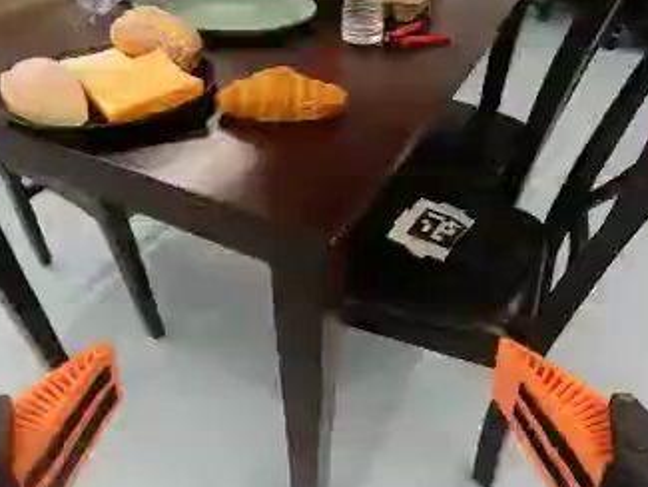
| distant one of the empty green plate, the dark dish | the empty green plate |
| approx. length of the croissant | 142 mm |
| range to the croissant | 507 mm |
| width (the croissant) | 60 mm |
